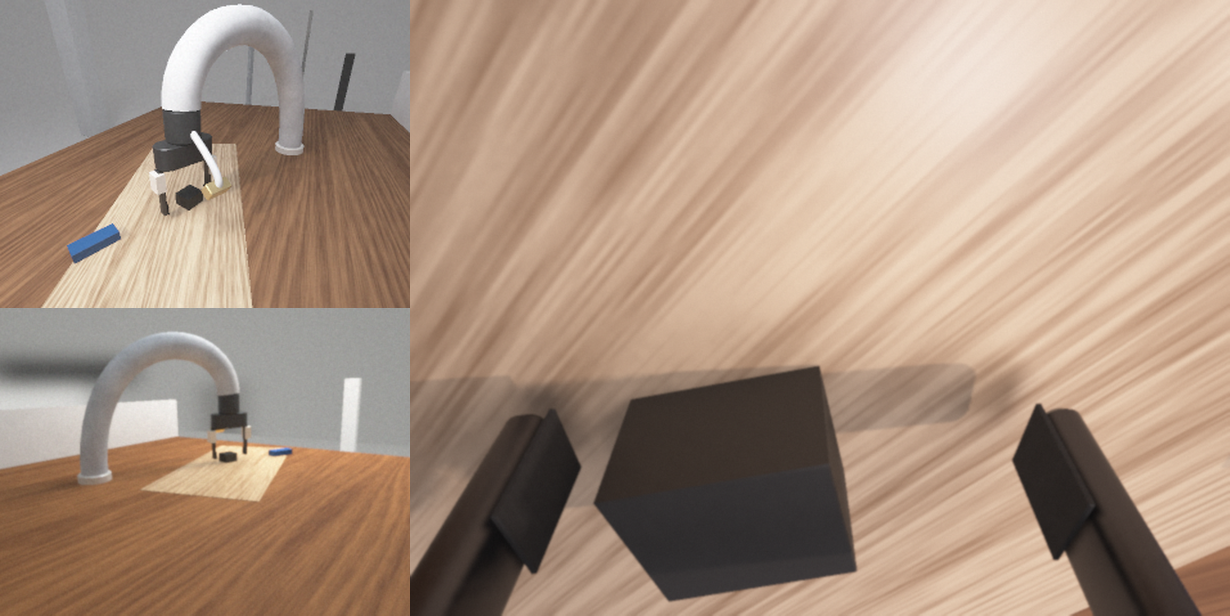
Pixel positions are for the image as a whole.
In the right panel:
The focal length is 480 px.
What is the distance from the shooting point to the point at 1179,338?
0.389 ft

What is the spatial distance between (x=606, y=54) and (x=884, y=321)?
7.3 cm

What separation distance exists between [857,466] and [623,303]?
0.08 meters

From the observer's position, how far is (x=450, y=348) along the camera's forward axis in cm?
10.5

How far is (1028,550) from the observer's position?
17.1cm

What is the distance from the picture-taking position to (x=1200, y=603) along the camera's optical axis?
0.21 m

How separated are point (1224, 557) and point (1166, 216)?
0.17 metres

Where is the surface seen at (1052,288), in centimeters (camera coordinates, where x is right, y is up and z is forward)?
(5.2, 0.4, 10.7)

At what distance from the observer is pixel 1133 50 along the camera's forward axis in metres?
0.08

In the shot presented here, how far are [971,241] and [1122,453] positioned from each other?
93 mm

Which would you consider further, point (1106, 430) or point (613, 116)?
point (1106, 430)

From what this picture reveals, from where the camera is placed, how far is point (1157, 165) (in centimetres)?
9.3

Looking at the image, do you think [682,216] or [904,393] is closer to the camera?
[682,216]

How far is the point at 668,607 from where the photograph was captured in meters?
0.18

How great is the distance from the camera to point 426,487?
0.13 metres

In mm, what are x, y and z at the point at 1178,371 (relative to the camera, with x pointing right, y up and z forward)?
(94, -17, 125)
